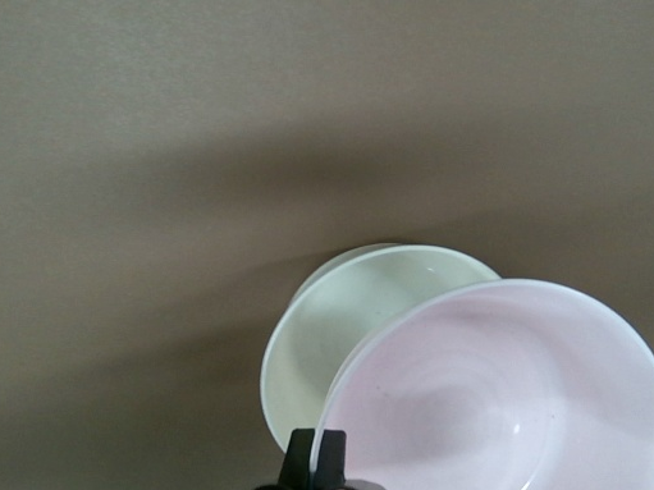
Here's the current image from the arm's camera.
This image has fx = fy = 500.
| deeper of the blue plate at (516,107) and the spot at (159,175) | no blue plate visible |
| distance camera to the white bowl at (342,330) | 0.239m |
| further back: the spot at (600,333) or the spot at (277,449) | the spot at (277,449) |
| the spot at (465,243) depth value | 0.251m |
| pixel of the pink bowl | (517,426) |
